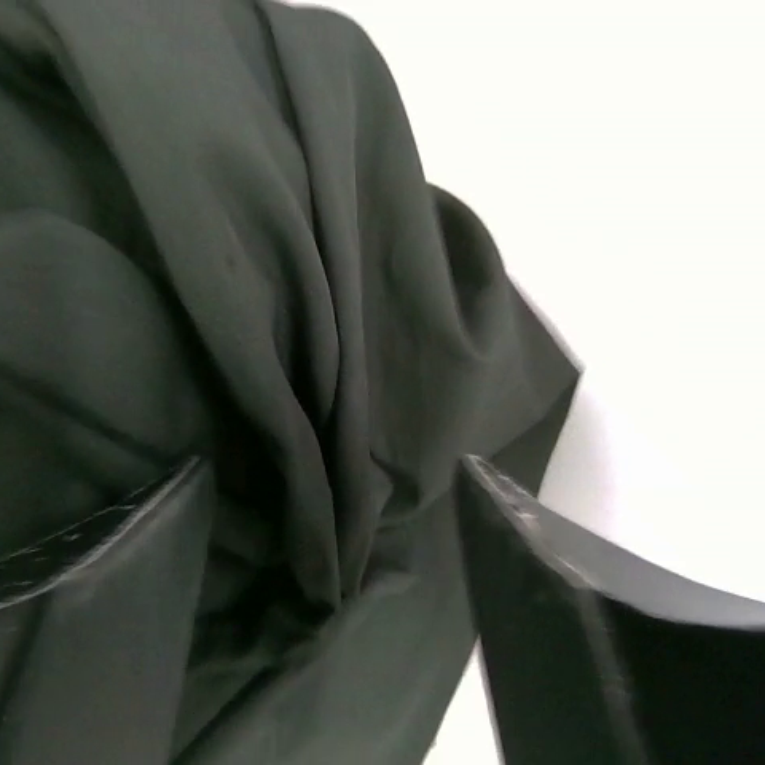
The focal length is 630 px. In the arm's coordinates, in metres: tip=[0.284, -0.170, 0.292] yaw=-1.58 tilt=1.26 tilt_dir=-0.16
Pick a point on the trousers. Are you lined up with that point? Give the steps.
Trousers: pixel (155, 241)
Spot straight below the gripper: (330, 472)
Error right in the image ≈ -0.049 m
Error up in the image ≈ 0.034 m
Image right, in the arm's axes = (cos(yaw), sin(yaw)) = (cos(-1.58), sin(-1.58)) = (-0.009, -1.000)
Image up, in the arm's axes = (-sin(yaw), cos(yaw)) = (1.000, -0.009)
Move = error right · image right + error up · image up = -0.049 · (-0.009, -1.000) + 0.034 · (1.000, -0.009) = (0.034, 0.049) m
Target = tip + move = (0.284, -0.170) + (0.034, 0.049) = (0.318, -0.121) m
Length of the move = √(0.034² + 0.049²) = 0.060 m
Lined up (within 0.02 m)? 0.060 ≥ 0.02, so no
